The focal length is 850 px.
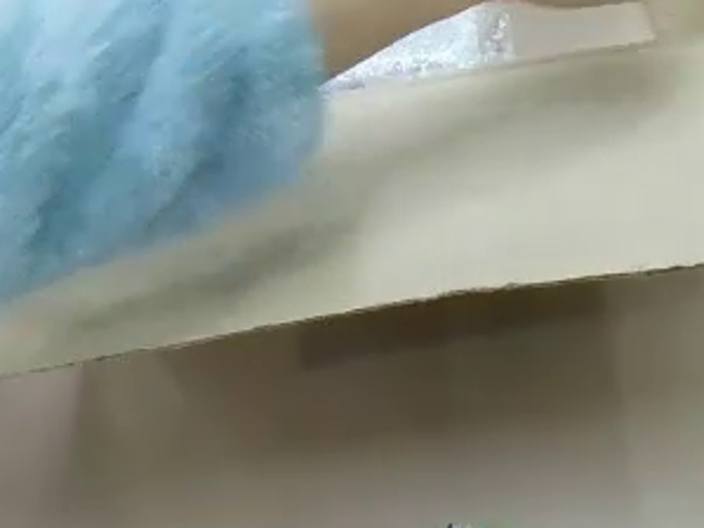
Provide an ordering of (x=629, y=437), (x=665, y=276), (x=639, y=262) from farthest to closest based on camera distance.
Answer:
1. (x=665, y=276)
2. (x=629, y=437)
3. (x=639, y=262)

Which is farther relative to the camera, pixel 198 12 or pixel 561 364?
pixel 561 364

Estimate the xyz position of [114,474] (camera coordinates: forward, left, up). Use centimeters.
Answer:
(40.9, 12.1, -10.4)

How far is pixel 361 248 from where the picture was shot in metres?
0.322

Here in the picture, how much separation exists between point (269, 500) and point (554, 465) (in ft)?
0.427

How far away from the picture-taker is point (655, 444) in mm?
350

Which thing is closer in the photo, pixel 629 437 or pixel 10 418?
pixel 629 437

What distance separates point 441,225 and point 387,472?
0.123 m

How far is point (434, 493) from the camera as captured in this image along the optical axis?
363 mm

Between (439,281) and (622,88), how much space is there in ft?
0.405

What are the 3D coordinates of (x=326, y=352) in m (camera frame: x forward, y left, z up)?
(0.422, 0.013, -0.044)

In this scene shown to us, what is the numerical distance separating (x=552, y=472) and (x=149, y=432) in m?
0.200

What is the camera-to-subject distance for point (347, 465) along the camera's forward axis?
38.1 centimetres

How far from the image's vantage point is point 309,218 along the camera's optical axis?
1.118 ft

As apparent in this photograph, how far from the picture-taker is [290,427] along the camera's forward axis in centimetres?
40.0

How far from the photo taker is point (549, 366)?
386 mm

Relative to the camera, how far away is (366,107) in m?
0.374

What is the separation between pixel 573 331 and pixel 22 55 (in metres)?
0.272

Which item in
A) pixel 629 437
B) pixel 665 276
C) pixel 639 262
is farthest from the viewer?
pixel 665 276

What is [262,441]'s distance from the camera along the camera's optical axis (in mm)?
399

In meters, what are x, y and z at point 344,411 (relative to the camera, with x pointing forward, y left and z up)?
(0.399, 0.004, -0.069)

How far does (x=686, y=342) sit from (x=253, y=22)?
0.811 ft
